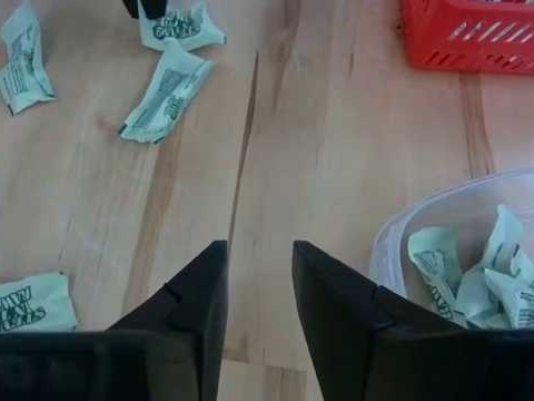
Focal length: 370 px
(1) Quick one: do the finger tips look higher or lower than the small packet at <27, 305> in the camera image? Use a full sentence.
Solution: In the camera image, the finger tips appear higher than the small packet at <27, 305>.
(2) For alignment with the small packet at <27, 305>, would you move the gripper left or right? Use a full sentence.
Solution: The lateral correction needed for the small packet at <27, 305> is to the left.
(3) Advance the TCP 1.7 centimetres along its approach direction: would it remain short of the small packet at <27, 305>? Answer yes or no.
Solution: yes
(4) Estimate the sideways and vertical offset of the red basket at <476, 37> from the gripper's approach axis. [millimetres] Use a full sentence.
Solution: The alignment correction needed for the red basket at <476, 37> in the end effector's frame is 109 millimetres right and 68 millimetres up.
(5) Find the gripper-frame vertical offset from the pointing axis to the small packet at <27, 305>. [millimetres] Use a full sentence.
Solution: For the arm to point straight at the small packet at <27, 305>, its up/down shift in the tool frame is 46 millimetres down.
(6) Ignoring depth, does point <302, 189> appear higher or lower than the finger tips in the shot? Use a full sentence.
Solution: Point <302, 189> is higher in the shot.
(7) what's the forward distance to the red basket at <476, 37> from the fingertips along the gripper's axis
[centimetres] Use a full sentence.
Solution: Along the gripper's pointing direction, the red basket at <476, 37> lies ahead of the fingertips by 9.8 centimetres.
